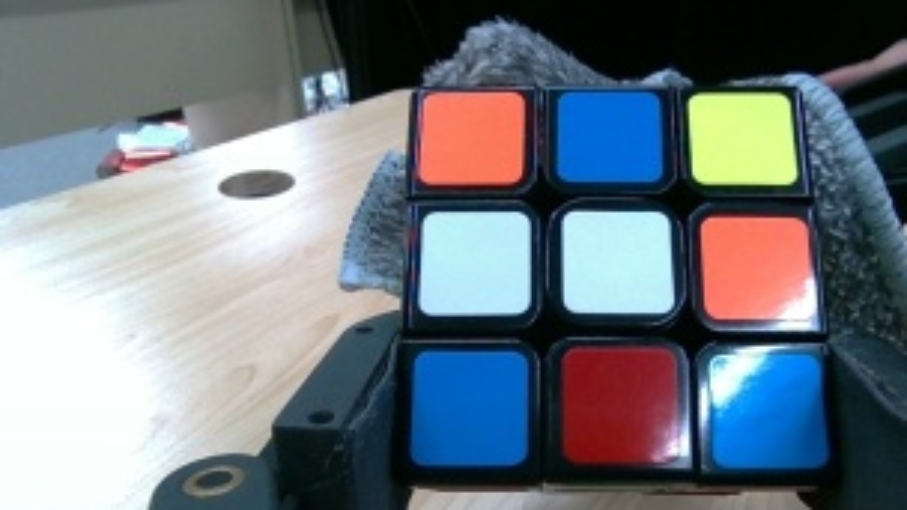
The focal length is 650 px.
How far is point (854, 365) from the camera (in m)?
0.081
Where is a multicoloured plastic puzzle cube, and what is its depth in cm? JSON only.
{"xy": [613, 353], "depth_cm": 8.7}
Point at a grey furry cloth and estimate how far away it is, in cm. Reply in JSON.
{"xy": [881, 302], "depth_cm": 13.0}
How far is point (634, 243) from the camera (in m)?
0.092
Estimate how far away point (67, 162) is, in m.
1.758
